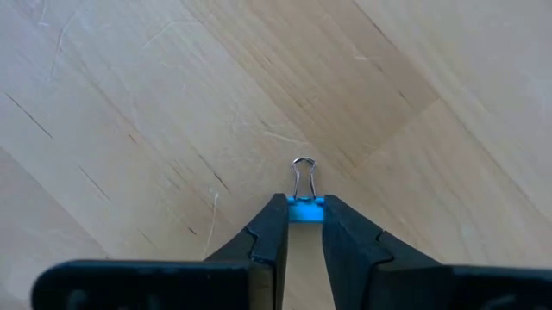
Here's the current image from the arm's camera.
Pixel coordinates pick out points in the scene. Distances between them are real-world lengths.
Please estimate how far the spot at pixel [34, 84] lies from the spot at pixel [430, 65].
15.5 cm

I want to know how far the spot at pixel [430, 65] is from the camera.
10.5 cm

How far away does the spot at pixel [379, 82] sit from the point where this was shot?
10.6 cm

how far away is the spot at pixel [34, 84] from the camera in this shot
11.0 cm

In this picture, how far from the camera is the spot at pixel [352, 135]?
10.8 cm

i need the depth for the spot at pixel [176, 122]
10.9 cm

How much is the distance from the spot at pixel [460, 132] to the spot at pixel [176, 122]?
11.0 cm

